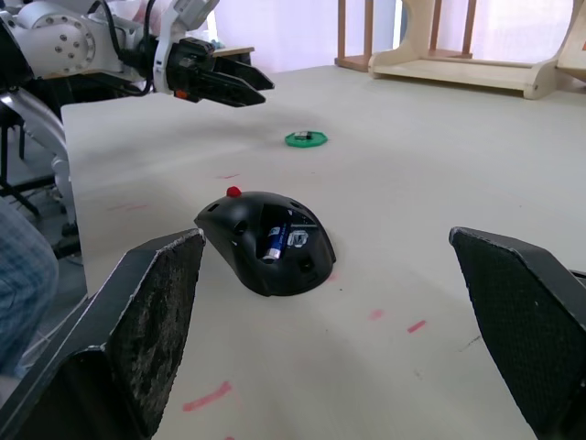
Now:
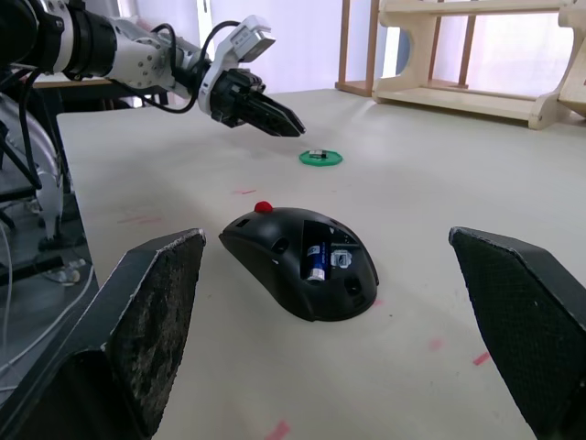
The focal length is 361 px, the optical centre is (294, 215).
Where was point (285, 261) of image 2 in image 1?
[244, 242]
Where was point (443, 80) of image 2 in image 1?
[447, 50]
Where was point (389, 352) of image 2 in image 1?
[333, 322]
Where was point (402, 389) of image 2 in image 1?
[336, 354]
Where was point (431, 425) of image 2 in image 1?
[354, 384]
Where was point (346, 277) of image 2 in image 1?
[299, 255]
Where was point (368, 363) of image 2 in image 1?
[312, 332]
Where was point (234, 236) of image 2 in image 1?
[206, 220]
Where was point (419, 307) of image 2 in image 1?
[370, 281]
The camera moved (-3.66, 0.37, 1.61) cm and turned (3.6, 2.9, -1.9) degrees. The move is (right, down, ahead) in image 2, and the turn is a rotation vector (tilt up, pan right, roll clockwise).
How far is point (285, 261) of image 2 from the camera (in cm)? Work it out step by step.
Match in image 1: (244, 242)
Lens distortion: small
Without the rotation = (244, 242) rotated by (-3.6, -2.9, 1.9) degrees = (224, 263)
Shift in x = 224 - 285 = -61 px
Pixels from centre = 224 - 294 = -70 px
Depth = (focal length × move right - pixels from centre × move ahead) / shift = (361 × (-3.66) - (-70) × 1.61) / (-61) = (-1321.26 - (-112.7)) / (-61) = -1208.56 / (-61) = 19.8 cm
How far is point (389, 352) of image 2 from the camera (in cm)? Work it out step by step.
Match in image 1: (333, 322)
Lens distortion: small
Without the rotation = (333, 322) rotated by (-3.6, -2.9, 1.9) degrees = (311, 348)
Shift in x = 311 - 389 = -78 px
Pixels from centre = 311 - 294 = 17 px
Depth = (focal length × move right - pixels from centre × move ahead) / shift = (361 × (-3.66) - 17 × 1.61) / (-78) = (-1321.26 - 27.37) / (-78) = -1348.63 / (-78) = 17.3 cm
